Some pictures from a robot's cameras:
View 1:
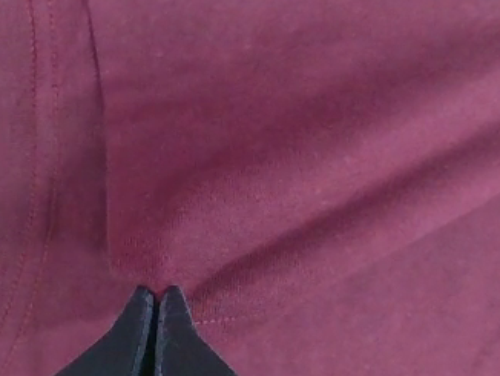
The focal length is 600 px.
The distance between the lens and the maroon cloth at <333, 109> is 231 mm.
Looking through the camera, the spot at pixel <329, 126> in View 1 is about 230 mm away.
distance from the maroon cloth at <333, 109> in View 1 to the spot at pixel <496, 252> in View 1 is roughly 99 mm
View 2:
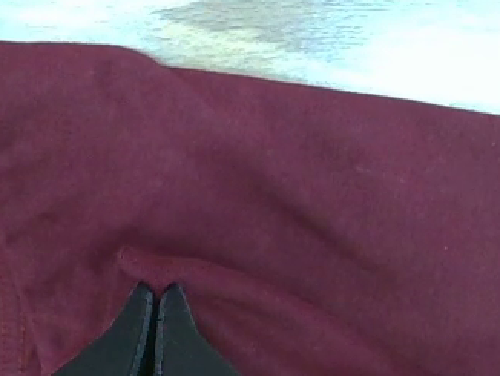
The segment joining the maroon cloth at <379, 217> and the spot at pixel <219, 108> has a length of 60 mm.
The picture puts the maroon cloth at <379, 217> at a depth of 192 mm.
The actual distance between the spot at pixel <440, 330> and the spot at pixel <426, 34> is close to 95 mm.
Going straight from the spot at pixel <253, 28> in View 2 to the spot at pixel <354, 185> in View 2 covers 57 mm.
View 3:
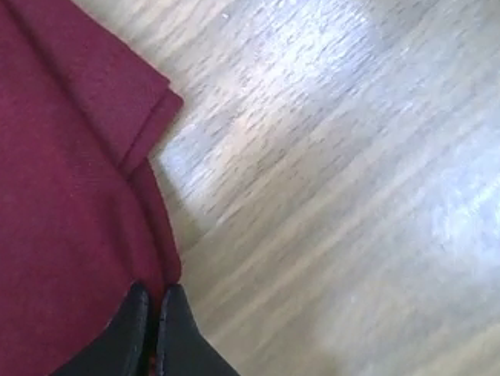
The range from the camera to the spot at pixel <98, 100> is 148 mm.
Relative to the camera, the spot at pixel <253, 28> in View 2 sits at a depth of 187 mm.
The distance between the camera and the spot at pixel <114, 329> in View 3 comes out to 109 mm.
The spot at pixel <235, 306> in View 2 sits 189 mm from the camera.
